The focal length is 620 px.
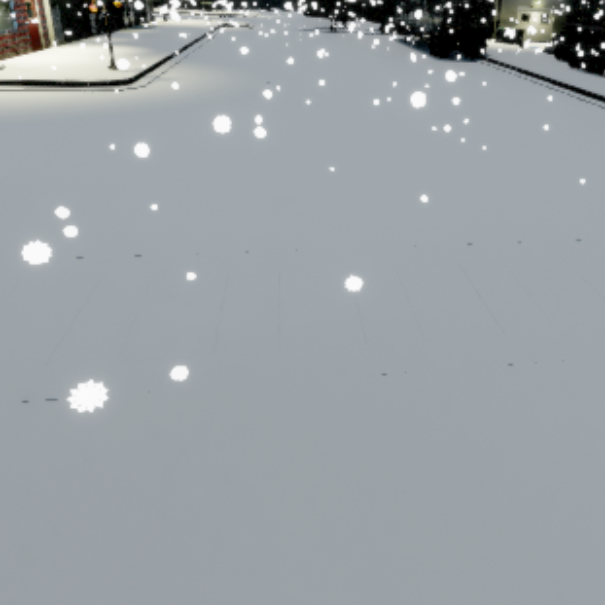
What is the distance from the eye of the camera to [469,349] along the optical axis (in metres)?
5.83

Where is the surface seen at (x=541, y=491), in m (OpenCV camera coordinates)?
(1.66, 1.29, 4.17)

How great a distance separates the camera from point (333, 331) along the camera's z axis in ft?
20.6

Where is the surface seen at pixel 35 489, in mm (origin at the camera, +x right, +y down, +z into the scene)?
(-1692, 1205, 4627)

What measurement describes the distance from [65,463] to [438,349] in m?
3.17

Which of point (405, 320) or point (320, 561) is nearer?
point (320, 561)

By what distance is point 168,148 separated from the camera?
13315 mm

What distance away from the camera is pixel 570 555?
3.70 m

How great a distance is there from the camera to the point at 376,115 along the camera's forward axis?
55.1 feet

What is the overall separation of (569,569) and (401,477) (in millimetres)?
1239

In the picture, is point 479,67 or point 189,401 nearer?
point 189,401

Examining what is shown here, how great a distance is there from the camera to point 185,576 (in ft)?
12.7

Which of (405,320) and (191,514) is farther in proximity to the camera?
(405,320)

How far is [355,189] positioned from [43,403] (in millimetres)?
6488

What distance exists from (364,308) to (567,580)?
360 cm

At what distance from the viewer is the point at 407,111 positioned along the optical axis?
1737 centimetres

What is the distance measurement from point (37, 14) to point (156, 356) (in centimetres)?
2816

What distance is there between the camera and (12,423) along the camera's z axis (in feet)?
17.4

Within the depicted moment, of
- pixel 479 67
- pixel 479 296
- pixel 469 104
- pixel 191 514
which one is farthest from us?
pixel 479 67

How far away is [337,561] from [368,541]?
0.23 meters

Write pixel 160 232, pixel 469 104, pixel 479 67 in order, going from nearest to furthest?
pixel 160 232, pixel 469 104, pixel 479 67

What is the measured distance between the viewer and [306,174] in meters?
11.5

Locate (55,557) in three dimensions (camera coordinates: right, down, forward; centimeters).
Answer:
(-137, 146, 408)
